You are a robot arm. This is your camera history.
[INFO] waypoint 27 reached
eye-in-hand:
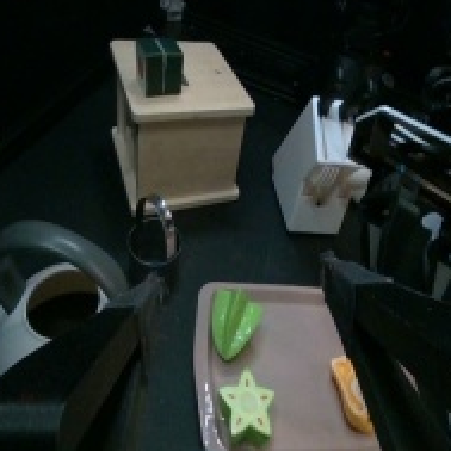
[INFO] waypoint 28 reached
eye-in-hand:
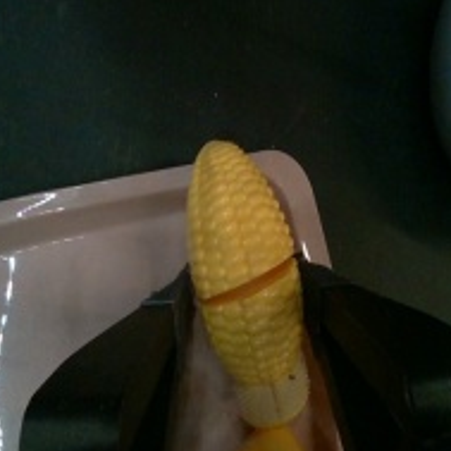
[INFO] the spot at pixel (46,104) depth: 16.9 cm
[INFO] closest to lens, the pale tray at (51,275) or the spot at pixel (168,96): the pale tray at (51,275)
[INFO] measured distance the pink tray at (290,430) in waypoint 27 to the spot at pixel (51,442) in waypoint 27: 30.4 cm
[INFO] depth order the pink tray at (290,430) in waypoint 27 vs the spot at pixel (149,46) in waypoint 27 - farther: the spot at pixel (149,46) in waypoint 27
